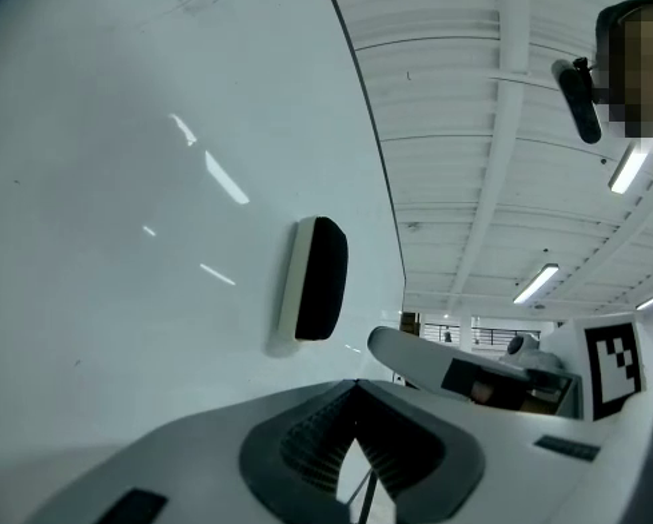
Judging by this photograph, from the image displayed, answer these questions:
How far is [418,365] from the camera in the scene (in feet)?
0.317

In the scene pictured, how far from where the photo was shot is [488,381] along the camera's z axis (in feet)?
0.259

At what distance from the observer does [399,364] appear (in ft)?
0.333

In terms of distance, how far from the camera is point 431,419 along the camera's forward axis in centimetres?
5.2

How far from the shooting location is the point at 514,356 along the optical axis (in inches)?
4.12

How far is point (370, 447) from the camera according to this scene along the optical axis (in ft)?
0.245

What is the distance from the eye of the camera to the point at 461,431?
0.140ft
